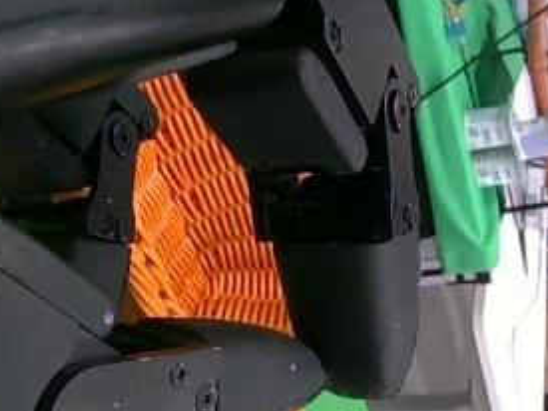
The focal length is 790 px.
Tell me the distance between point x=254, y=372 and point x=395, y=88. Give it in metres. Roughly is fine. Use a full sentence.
Measured in 3D, the distance from point x=254, y=372 to point x=395, y=88 is 0.05 metres.
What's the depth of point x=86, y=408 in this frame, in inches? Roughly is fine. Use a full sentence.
Point x=86, y=408 appears at a camera distance of 4 inches.
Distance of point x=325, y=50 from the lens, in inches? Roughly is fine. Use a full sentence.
Relative to the camera, point x=325, y=50 sits at a depth of 5 inches.
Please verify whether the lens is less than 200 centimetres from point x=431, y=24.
yes
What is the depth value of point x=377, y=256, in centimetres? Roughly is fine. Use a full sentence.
The z-distance from the camera to point x=377, y=256 is 14 centimetres.
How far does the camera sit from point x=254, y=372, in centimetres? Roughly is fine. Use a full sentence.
The depth of point x=254, y=372 is 13 centimetres.
